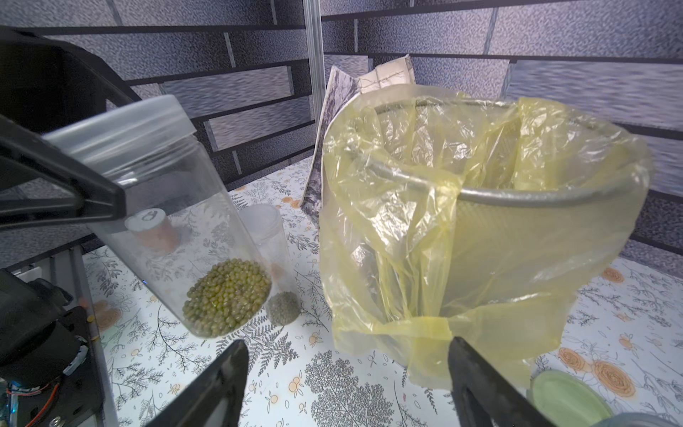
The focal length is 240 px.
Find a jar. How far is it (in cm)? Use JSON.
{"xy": [181, 239], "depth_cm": 12.7}
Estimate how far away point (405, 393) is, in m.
0.295
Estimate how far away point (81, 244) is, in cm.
53.0
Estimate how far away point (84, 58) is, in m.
0.131
